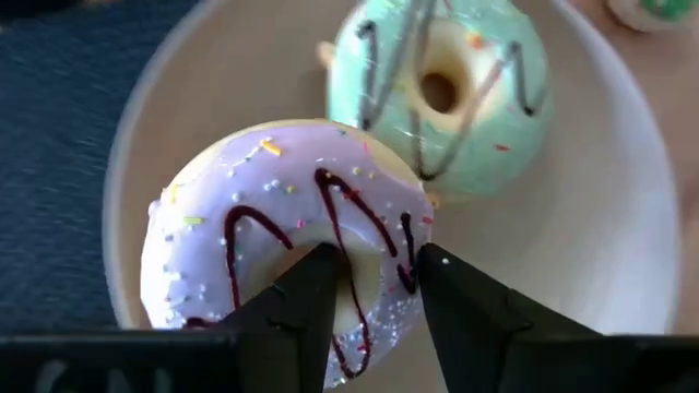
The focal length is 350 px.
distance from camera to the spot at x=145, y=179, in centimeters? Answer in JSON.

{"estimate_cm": 11}

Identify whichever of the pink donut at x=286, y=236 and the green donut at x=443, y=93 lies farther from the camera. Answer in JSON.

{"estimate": "green donut"}

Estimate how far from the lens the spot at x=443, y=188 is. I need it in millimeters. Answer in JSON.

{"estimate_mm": 124}

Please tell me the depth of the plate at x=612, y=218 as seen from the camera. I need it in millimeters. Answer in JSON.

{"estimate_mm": 148}

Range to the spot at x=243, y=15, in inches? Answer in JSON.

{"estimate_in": 5}

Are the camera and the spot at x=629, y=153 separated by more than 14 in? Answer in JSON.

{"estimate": false}

